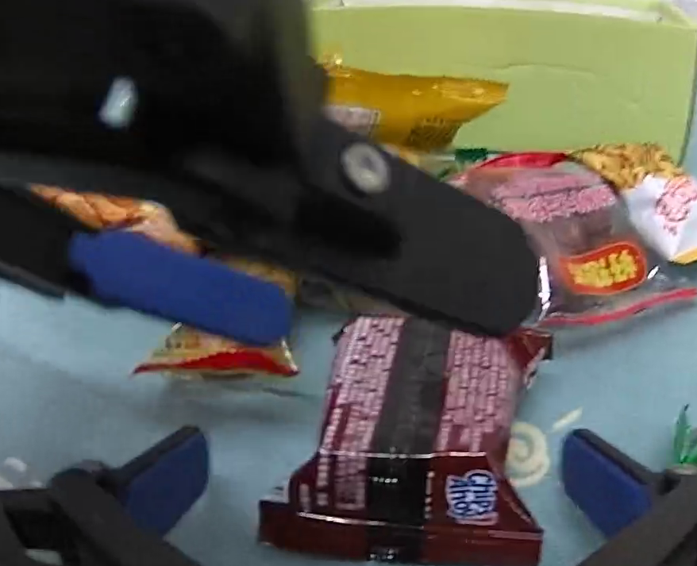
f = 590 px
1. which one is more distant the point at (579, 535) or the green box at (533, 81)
the green box at (533, 81)
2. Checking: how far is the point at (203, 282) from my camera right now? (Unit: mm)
145 mm
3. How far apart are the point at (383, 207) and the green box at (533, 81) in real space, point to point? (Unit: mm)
295 mm
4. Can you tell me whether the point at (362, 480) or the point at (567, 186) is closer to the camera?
the point at (362, 480)
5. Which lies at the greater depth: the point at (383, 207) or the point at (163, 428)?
the point at (163, 428)
